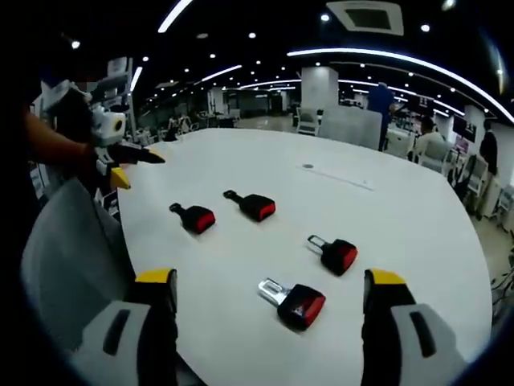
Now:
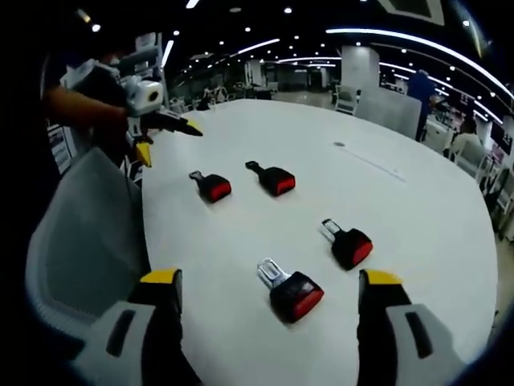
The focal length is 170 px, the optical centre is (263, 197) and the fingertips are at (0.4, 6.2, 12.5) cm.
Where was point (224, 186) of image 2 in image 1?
[208, 217]
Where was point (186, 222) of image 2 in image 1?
[175, 254]
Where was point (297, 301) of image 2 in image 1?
[304, 310]
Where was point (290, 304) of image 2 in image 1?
[298, 313]
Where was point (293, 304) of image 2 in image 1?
[302, 313]
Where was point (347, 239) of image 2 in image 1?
[333, 249]
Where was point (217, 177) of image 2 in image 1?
[199, 208]
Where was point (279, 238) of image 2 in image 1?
[271, 258]
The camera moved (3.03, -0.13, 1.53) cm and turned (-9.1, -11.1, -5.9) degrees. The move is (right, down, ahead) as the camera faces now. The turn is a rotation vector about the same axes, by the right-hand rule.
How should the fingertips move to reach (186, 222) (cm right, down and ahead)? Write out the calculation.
Same point in image 1: (175, 254)
Lens distortion: too large to triangulate
Depth by eye ≈ 28.5 cm
Right of the camera ≈ -13.9 cm
Down from the camera ≈ 4.5 cm
From the fingertips = (right, down, depth) − fingertips = (-13.9, 4.5, 28.5) − (0.4, 6.2, 12.5) = (-14.3, -1.7, 16.0) cm
Between the fingers? no
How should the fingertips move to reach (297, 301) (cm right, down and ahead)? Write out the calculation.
Same point in image 1: (304, 310)
Lens distortion: noticeable, but triangulation still works here
Without the rotation = (304, 310) rotated by (9.1, 11.1, 5.9) degrees = (325, 285)
Disparity in x = 325 − 297 = 28 px
Pixels from centre = 325 − 263 = 62 px
Depth = (focal length × move right − pixels from centre × move ahead) / disparity = (170 × 3.03 − 62 × 1.53) / 28 = (515.1 − 94.86) / 28 = 420.24 / 28 = 15.0 cm
Right of the camera ≈ 3.5 cm
Down from the camera ≈ 10.7 cm
From the fingertips = (right, down, depth) − fingertips = (3.5, 10.7, 15.0) − (0.4, 6.2, 12.5) = (3.1, 4.5, 2.5) cm
Between the fingers? no
